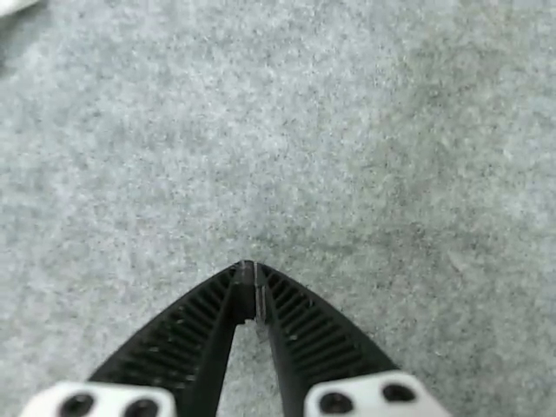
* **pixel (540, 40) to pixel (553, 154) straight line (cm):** 4.6
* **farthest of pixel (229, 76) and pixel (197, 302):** pixel (229, 76)
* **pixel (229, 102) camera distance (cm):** 14.2
